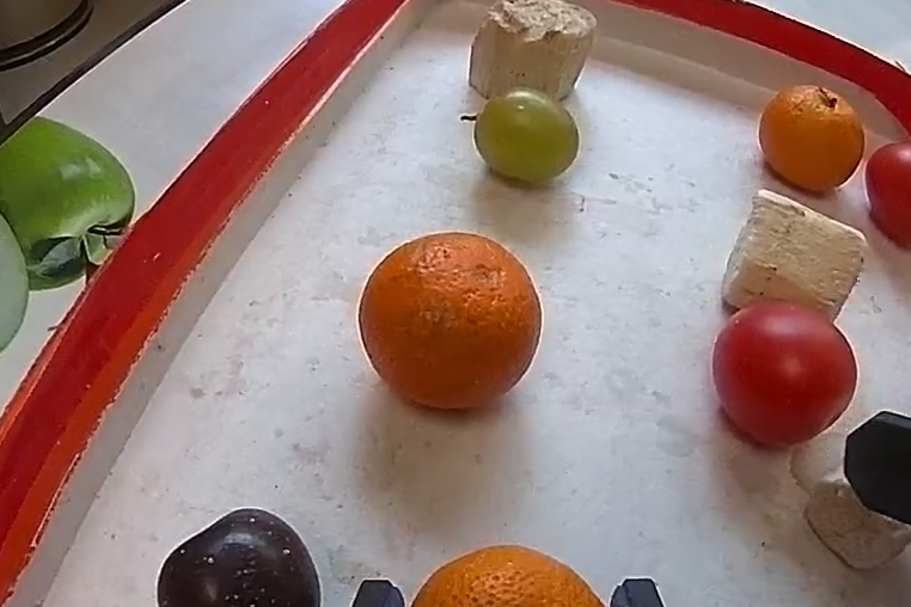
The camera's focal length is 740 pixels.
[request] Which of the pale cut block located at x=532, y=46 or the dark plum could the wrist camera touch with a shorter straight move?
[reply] the dark plum
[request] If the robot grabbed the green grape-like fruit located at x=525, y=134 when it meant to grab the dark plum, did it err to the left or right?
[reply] right
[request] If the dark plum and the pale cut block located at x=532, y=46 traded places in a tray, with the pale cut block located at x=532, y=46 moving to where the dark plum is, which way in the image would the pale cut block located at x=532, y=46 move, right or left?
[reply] left
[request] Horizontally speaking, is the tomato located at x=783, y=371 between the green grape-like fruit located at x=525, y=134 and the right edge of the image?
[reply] yes
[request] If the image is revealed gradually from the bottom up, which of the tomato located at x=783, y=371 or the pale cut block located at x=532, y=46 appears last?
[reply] the pale cut block
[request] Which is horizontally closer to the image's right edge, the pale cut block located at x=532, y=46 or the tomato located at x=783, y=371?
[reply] the tomato
